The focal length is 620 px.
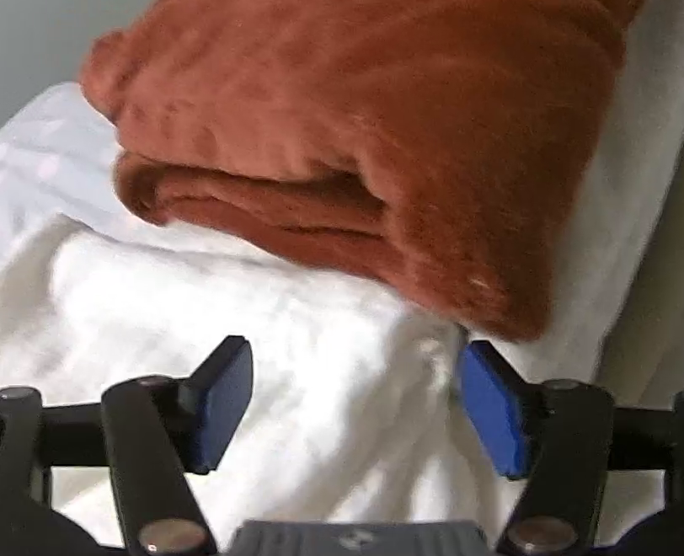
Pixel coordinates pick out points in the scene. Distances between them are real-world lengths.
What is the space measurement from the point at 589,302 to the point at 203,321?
15.2 centimetres

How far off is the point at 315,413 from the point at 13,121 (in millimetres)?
1302

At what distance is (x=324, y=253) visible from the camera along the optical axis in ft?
0.796

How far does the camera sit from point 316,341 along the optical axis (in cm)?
21.8

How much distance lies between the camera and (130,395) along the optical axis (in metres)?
0.091

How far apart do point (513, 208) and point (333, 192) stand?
0.083m

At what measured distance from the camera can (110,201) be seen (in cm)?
70.7

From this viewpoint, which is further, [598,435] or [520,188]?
[520,188]

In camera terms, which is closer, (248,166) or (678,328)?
(248,166)

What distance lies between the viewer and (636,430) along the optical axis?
8.2cm

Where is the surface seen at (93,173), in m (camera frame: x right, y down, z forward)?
(-0.335, -0.134, 0.792)

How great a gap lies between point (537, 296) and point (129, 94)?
232 mm

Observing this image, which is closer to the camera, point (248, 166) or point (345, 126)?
point (345, 126)

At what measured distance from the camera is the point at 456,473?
0.671 feet

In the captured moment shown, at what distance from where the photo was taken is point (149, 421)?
84 mm

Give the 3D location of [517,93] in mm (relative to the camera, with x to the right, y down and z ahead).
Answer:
(48, -50, 162)

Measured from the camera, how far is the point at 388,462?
201 mm

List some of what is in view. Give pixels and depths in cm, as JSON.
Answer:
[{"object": "folded rust-red fleece garment", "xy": [396, 82], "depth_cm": 16.6}]
